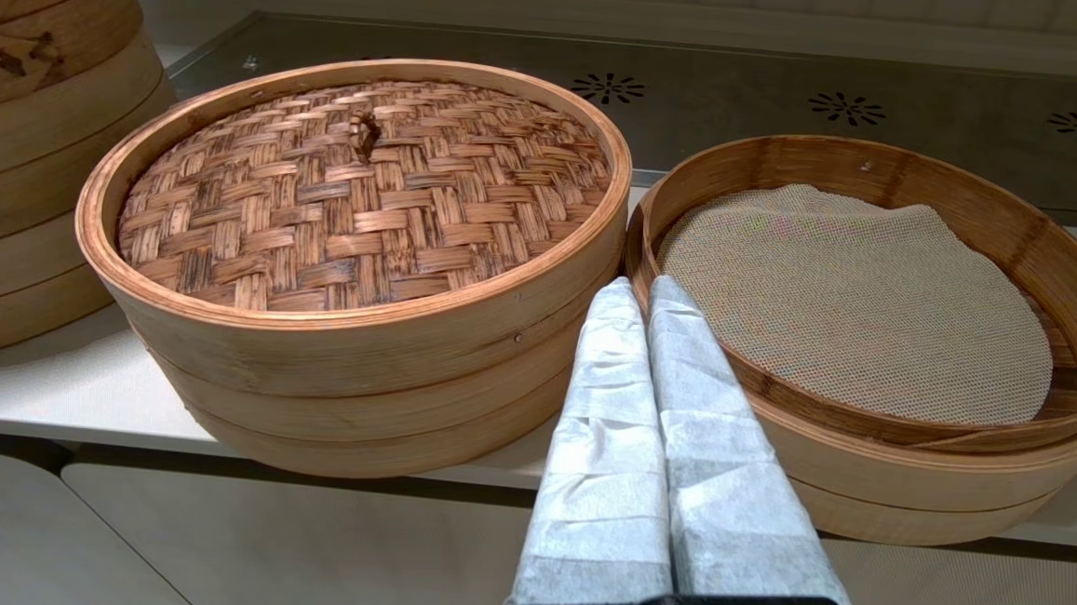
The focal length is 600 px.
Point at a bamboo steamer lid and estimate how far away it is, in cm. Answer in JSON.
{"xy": [350, 227], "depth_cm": 28.1}
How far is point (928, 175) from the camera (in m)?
0.412
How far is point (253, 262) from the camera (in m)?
0.264
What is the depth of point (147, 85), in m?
0.372
